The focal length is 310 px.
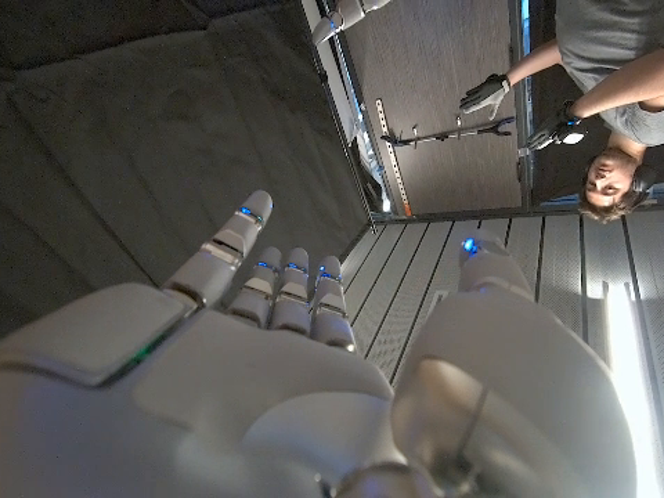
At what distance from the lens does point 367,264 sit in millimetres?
2098

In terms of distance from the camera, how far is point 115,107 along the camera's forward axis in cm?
61.8

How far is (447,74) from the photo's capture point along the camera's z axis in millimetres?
1522

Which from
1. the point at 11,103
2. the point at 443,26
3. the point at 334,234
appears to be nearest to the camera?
the point at 11,103

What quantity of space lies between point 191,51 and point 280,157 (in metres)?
0.297

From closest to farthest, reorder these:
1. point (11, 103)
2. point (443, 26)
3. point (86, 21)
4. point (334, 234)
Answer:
point (11, 103) < point (86, 21) < point (334, 234) < point (443, 26)

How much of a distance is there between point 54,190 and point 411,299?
5.023 ft

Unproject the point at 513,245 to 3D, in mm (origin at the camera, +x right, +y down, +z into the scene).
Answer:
(1001, -16, 1624)

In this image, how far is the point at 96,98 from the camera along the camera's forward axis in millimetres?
594

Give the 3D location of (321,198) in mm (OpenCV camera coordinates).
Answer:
(-32, -155, 1035)

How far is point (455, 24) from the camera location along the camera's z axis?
138.9 centimetres

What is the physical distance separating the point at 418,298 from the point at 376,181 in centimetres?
81.8

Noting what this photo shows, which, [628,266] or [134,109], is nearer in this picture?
[134,109]

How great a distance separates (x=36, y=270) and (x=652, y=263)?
1.925 m

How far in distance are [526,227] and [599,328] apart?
67.4 centimetres

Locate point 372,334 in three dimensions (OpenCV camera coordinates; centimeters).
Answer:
(23.1, 43.9, 168.0)

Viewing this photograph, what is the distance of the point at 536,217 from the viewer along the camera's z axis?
1.682m

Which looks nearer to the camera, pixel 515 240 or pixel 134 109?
pixel 134 109

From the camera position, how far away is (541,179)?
1.675m

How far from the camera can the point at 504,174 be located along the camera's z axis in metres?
1.695

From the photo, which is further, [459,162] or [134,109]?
[459,162]

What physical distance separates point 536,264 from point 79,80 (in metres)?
1.763

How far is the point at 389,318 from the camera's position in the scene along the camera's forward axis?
5.573 feet
